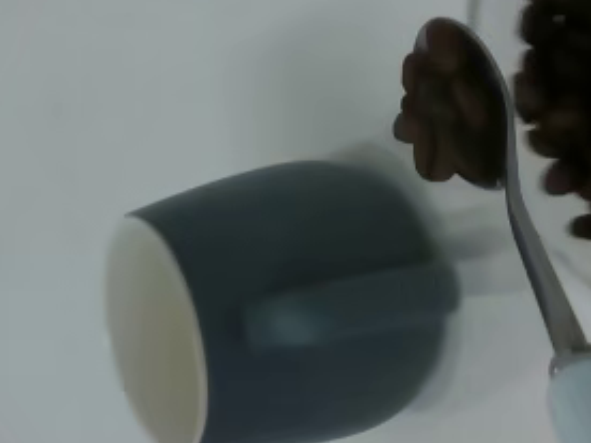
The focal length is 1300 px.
the surface at (352, 39) depth estimate: 43.3 cm.
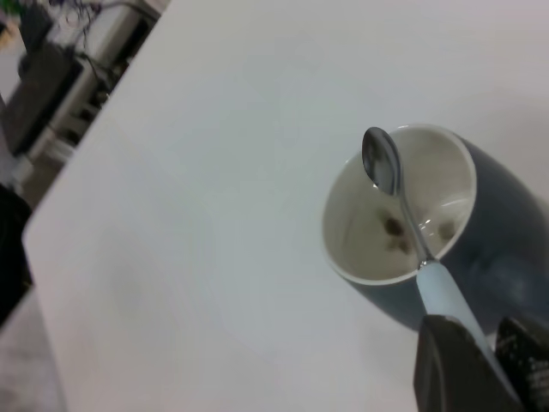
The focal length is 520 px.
the surface at (117, 391) depth estimate: 45.8 cm.
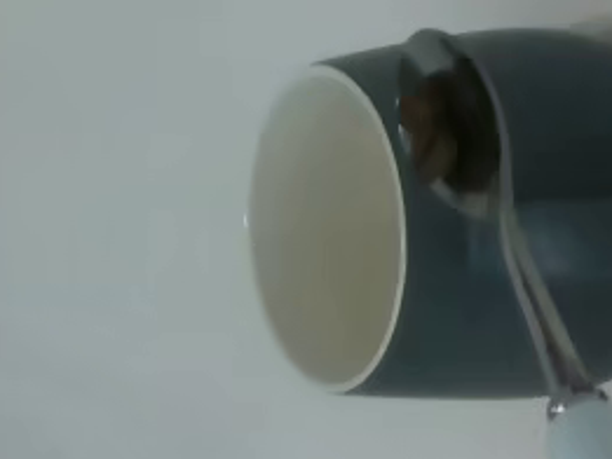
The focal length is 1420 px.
the surface at (221, 403) depth estimate: 60.1 cm.
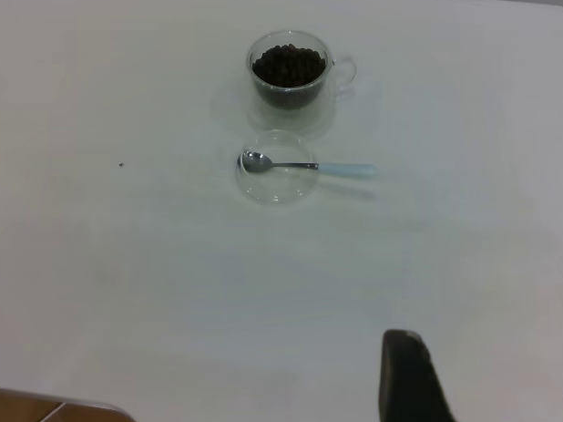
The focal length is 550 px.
the surface at (158, 21) depth estimate: 68.2 cm.
